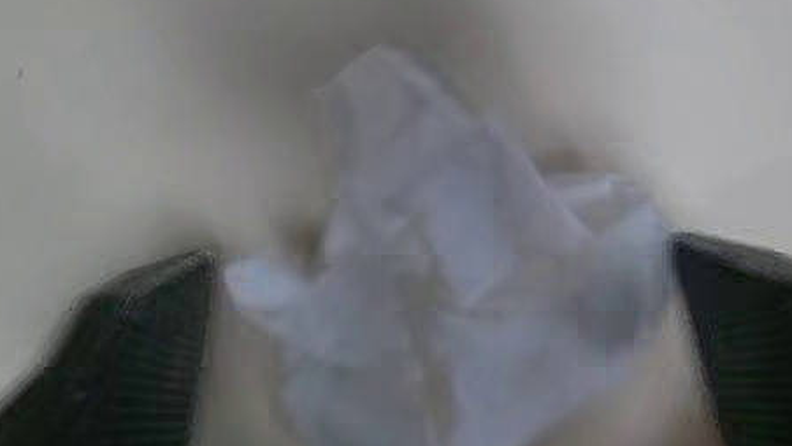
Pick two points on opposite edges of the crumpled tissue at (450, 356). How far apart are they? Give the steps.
Real size ≈ 4.6 cm
Opposite edges: (276, 258), (562, 419)
Size in the image = sqrt((562 - 276)^2 + (419 - 258)^2) = 328 px
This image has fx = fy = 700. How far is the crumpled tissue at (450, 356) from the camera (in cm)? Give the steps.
Depth = focal length * real size / size in the image = 700 * 4.6 / 328 = 9.8 cm
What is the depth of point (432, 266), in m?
0.09
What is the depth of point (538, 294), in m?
0.10
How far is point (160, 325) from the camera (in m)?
0.08
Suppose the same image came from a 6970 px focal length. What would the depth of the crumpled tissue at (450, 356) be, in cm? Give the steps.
Depth = focal length * real size / size in the image = 6970 * 4.6 / 328 = 97.7 cm
